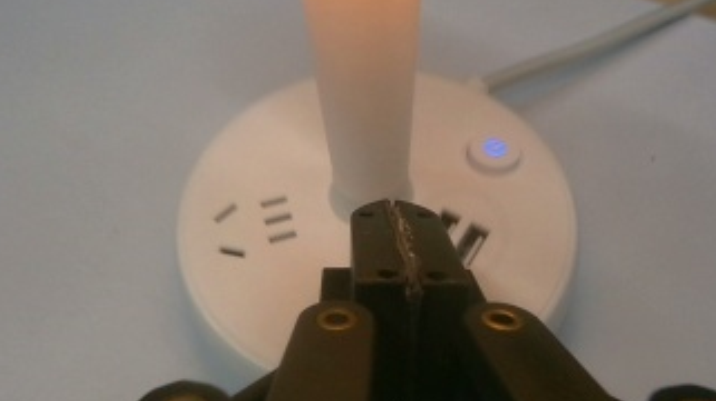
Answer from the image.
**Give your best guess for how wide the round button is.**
About 0.016 metres

